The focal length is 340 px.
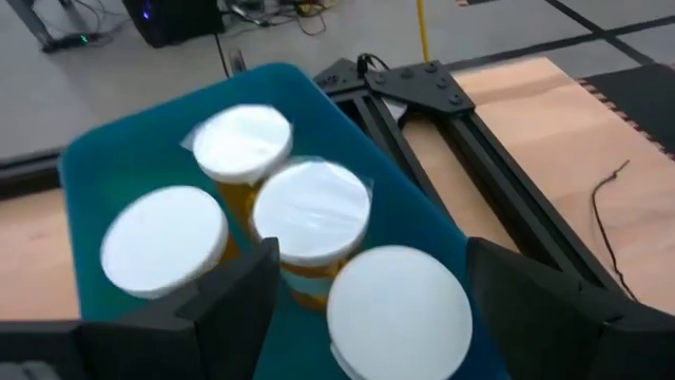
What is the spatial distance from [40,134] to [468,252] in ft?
6.85

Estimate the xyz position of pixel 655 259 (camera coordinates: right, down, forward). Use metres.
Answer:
(0.155, 0.033, 0.166)

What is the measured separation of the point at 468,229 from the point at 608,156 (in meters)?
0.12

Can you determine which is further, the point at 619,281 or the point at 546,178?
the point at 546,178

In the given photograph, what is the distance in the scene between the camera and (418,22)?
2025 mm

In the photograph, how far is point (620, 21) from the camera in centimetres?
188.2

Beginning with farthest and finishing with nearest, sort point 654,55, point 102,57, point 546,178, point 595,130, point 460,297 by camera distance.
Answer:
1. point 102,57
2. point 654,55
3. point 595,130
4. point 546,178
5. point 460,297

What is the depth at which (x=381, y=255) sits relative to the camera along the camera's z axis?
0.371 ft

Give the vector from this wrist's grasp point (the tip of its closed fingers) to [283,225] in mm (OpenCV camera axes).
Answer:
(-31, -7, 16)

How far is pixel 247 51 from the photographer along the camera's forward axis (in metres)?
1.93

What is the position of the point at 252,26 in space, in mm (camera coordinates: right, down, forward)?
(-530, -1020, 2093)

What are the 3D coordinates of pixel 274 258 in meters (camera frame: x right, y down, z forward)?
(-0.019, 0.019, 0.099)

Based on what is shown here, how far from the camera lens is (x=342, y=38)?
6.427ft

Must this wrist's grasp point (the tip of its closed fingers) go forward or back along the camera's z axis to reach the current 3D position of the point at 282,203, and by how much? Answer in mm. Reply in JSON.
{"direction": "forward", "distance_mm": 21}

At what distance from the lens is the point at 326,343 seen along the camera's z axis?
15.8cm

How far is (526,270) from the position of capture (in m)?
0.08

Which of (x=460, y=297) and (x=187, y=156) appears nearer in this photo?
(x=460, y=297)

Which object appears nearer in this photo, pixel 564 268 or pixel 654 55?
pixel 564 268

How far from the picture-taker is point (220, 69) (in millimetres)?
1836

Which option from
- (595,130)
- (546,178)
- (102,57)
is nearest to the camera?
(546,178)

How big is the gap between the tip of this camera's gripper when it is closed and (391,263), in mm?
8

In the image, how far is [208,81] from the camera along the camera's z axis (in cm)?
177.3

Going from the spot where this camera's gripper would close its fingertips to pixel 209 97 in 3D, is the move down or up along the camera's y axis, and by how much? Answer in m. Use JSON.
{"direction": "up", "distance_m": 0.073}

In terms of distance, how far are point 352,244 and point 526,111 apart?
0.20 metres

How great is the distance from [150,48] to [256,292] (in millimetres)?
2391

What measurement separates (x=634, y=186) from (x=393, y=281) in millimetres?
191
